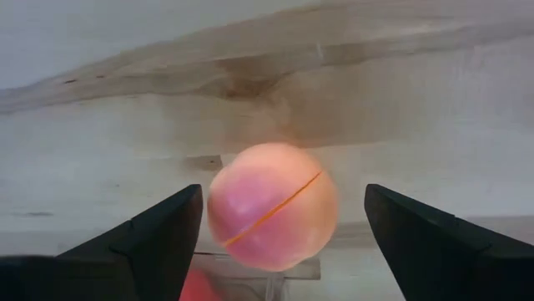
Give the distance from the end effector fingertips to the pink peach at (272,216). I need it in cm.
1.8
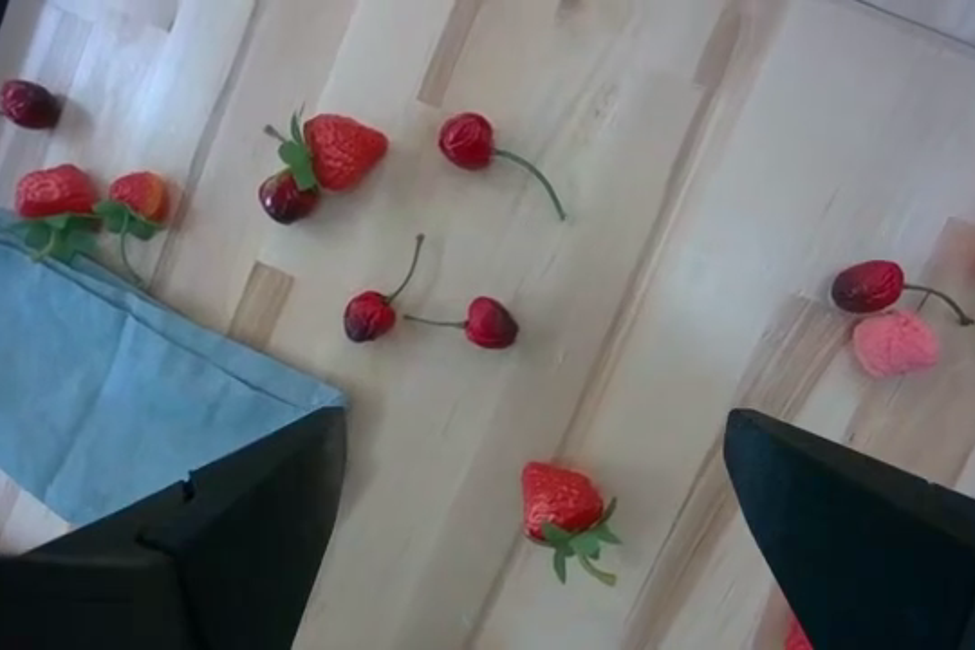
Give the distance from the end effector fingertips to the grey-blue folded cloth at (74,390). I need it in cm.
27.6
